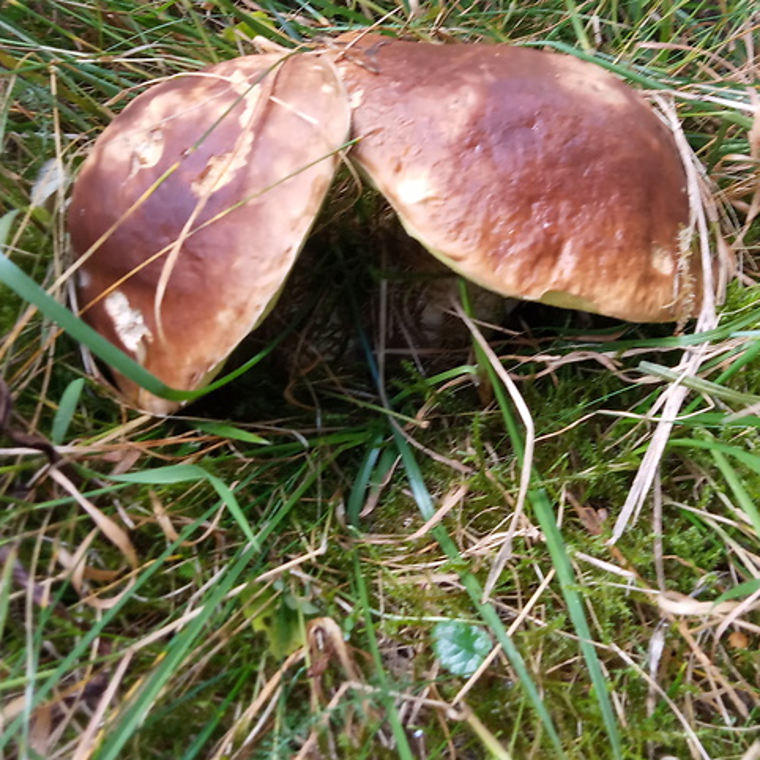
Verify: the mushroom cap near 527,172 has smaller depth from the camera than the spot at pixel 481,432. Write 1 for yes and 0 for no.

1

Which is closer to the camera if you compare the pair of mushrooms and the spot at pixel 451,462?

pair of mushrooms

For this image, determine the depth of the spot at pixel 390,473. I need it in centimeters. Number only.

34.9

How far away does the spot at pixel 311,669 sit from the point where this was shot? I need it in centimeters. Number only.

27.3

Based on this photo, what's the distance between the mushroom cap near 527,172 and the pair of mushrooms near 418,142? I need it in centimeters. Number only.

3.8

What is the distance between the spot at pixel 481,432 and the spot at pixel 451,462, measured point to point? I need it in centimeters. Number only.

1.8

